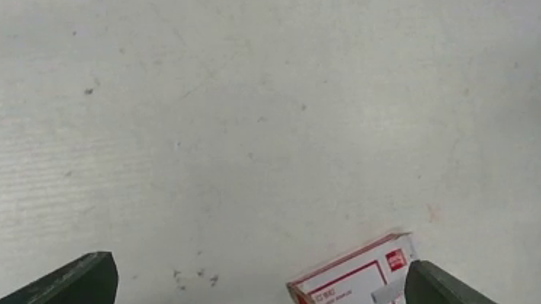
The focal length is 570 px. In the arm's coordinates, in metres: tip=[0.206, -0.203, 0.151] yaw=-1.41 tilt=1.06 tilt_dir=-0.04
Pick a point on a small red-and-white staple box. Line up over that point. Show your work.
Small red-and-white staple box: pixel (346, 297)
Where the gripper would land: (174, 275)
Offset right in the image: about 0.091 m
Offset up in the image: about -0.010 m
Image right, in the arm's axes = (cos(yaw), sin(yaw)) = (cos(-1.41), sin(-1.41)) = (0.160, -0.987)
Image up, in the arm's axes = (-sin(yaw), cos(yaw)) = (0.987, 0.160)
Move = offset right * image right + offset up * image up = 0.091 * (0.160, -0.987) + (-0.010) * (0.987, 0.160) = (0.005, -0.091) m
Target = tip + move = (0.206, -0.203) + (0.005, -0.091) = (0.211, -0.294) m
Length of the move = sqrt(0.005^2 + (-0.091)^2) = 0.091 m
Already lined up (within 0.02 m)? 0.091 >= 0.02, so no
